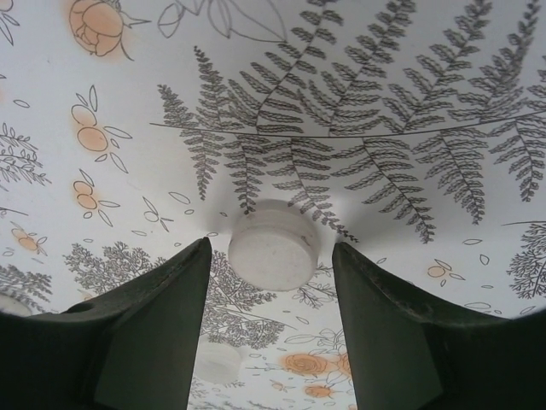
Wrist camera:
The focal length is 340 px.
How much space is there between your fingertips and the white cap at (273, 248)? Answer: 1.0 cm
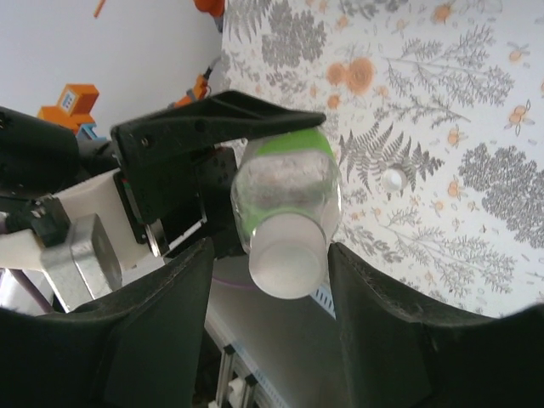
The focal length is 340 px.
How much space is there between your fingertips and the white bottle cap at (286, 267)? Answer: 1.9 cm
